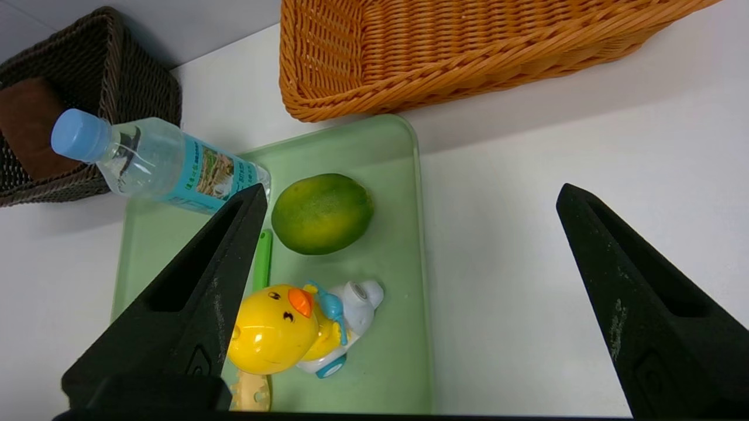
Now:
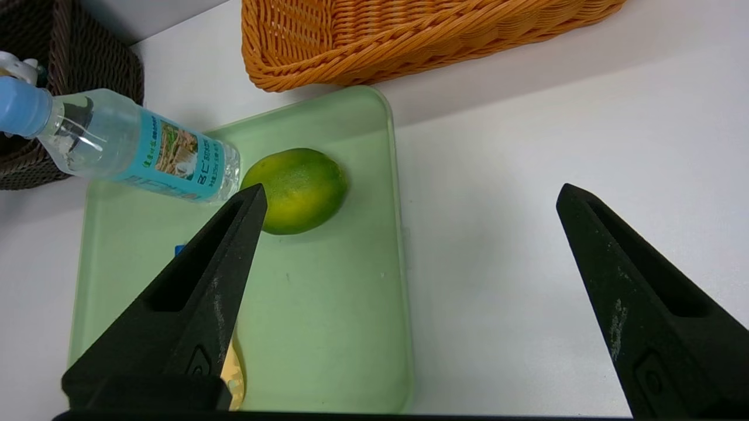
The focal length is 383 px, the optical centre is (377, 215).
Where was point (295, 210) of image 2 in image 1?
[324, 232]
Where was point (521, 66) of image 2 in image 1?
[543, 99]
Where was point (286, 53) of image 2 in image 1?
[319, 84]
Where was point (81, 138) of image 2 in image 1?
[131, 161]
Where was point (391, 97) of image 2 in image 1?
[416, 126]
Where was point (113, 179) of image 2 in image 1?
[158, 199]
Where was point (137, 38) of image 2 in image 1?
[176, 63]
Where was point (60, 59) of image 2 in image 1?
[111, 86]
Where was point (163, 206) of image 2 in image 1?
[196, 222]
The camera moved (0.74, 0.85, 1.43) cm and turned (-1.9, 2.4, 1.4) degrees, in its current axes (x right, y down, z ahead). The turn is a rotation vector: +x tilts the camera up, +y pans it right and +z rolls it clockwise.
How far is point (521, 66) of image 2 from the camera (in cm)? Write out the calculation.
In image 1: (543, 99)
Lens distortion: small
Corrected for the turn = (543, 99) rotated by (1.9, -2.4, -1.4) degrees = (523, 83)
Disparity in y = 83 - 66 = 17 px
Pixels from centre = 83 - 215 = -132 px
Depth = (focal length × move down - pixels from centre × move ahead) / disparity = (383 × 0.85 - (-132) × 1.43) / 17 = (325.55 - (-188.76)) / 17 = 514.31 / 17 = 30.3 cm
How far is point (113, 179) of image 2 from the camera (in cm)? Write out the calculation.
In image 1: (158, 199)
Lens distortion: small
Corrected for the turn = (158, 199) rotated by (1.9, -2.4, -1.4) degrees = (135, 191)
Disparity in x = 135 - 113 = 22 px
Pixels from centre = 135 - 377 = -242 px
Depth = (focal length × move right - pixels from centre × move ahead) / disparity = (383 × 0.74 - (-242) × 1.43) / 22 = (283.42 - (-346.06)) / 22 = 629.48 / 22 = 28.6 cm
